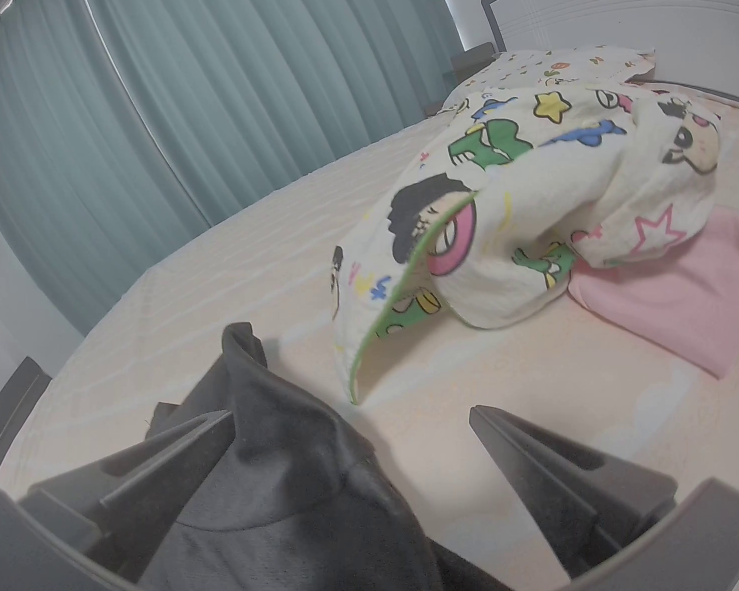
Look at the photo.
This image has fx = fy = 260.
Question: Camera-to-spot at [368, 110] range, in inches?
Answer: 46.0

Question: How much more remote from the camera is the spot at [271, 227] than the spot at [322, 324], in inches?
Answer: 11.2

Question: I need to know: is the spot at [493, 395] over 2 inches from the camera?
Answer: yep

